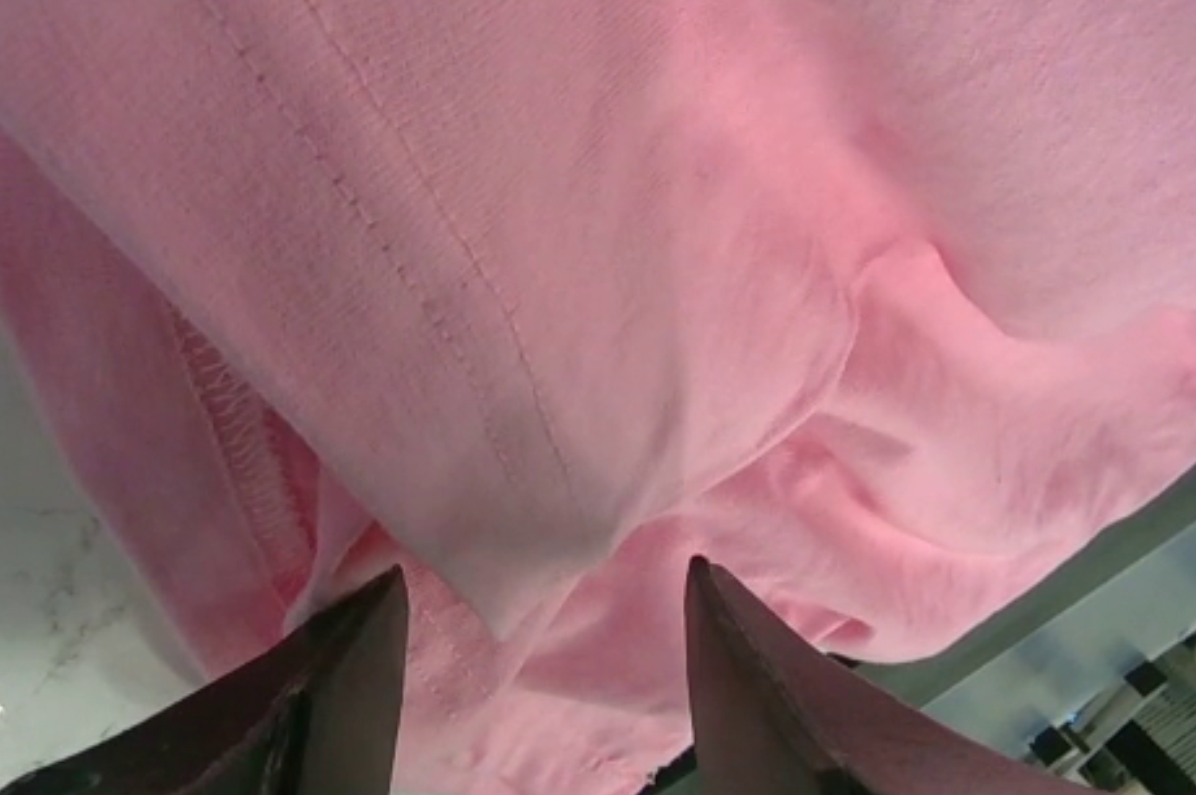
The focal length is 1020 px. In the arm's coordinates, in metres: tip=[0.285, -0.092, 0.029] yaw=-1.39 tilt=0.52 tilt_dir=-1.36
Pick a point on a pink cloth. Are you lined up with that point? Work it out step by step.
Pink cloth: at (531, 219)
Where the gripper would land: (539, 585)
Gap right in the picture ≈ -0.001 m
Gap up in the picture ≈ 0.066 m
Picture right, in the arm's axes = (cos(yaw), sin(yaw)) = (cos(-1.39), sin(-1.39)) = (0.180, -0.984)
Picture up, in the arm's axes = (-sin(yaw), cos(yaw)) = (0.984, 0.180)
Move = gap right × picture right + gap up × picture up = -0.001 × (0.180, -0.984) + 0.066 × (0.984, 0.180) = (0.065, 0.013) m
Goal = tip + move = (0.285, -0.092) + (0.065, 0.013) = (0.350, -0.079) m
Length of the move = √(0.065² + 0.013²) = 0.066 m
Lined up (within 0.02 m)? 0.066 ≥ 0.02, so no
